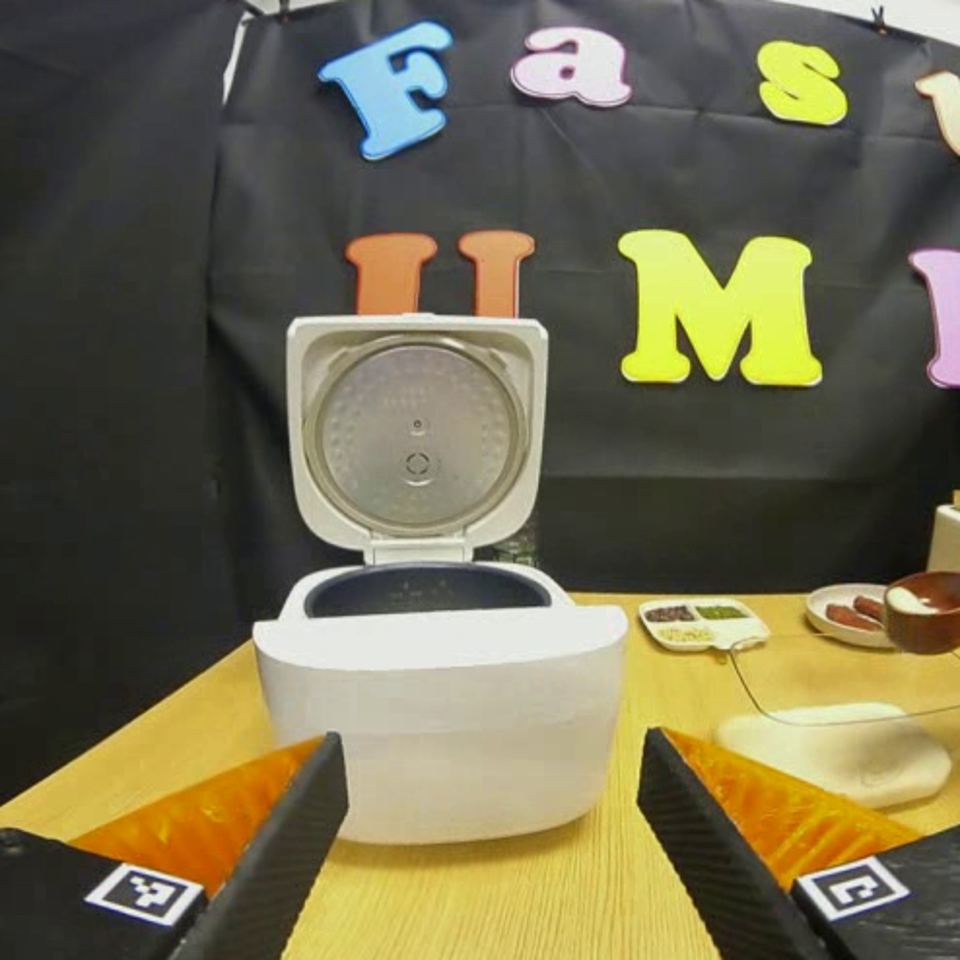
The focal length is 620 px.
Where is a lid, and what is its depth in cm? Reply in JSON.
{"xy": [412, 383], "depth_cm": 51.1}
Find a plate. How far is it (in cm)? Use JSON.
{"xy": [854, 587], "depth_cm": 78.6}
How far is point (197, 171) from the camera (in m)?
0.85
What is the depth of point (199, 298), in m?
0.91
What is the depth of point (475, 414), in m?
0.54
